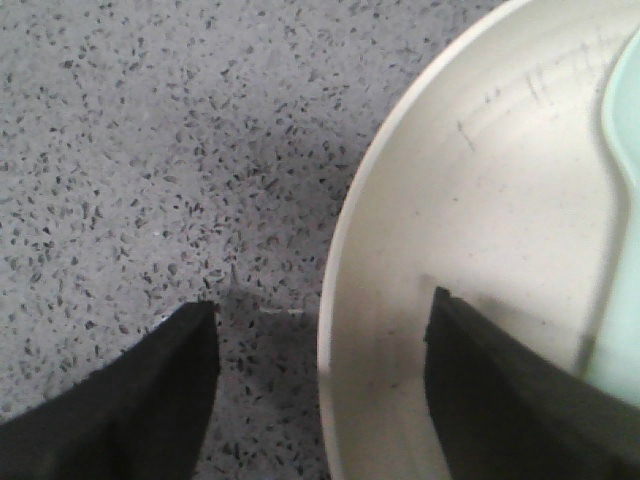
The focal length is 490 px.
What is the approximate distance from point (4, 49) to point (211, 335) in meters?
0.117

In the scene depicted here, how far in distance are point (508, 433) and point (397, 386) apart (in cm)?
4.9

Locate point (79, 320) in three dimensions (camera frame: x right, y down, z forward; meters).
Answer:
(-0.069, 0.029, 0.140)

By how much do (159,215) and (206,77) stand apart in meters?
0.045

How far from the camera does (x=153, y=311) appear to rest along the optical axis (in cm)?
14.0

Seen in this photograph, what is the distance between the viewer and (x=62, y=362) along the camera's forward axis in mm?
139

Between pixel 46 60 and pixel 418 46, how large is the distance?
0.115m

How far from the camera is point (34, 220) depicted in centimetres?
14.6

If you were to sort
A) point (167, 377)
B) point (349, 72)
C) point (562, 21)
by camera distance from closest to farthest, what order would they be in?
point (167, 377), point (562, 21), point (349, 72)

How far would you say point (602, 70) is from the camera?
13.6 centimetres

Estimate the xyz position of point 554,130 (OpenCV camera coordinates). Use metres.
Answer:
(0.065, -0.024, 0.138)

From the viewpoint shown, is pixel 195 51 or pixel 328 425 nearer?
pixel 328 425

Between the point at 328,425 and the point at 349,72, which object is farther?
the point at 349,72

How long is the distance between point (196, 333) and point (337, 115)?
7.7 centimetres

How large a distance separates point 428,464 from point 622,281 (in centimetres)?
6.7

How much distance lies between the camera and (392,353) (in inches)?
5.04

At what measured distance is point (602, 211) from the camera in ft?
0.442

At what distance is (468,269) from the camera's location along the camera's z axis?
13.4cm

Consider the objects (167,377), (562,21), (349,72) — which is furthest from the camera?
(349,72)

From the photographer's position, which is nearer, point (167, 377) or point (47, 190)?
point (167, 377)

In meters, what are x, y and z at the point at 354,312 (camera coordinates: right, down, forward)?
(0.008, 0.023, 0.121)

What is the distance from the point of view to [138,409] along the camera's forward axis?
7.5 centimetres

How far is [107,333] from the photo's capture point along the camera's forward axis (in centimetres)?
13.9
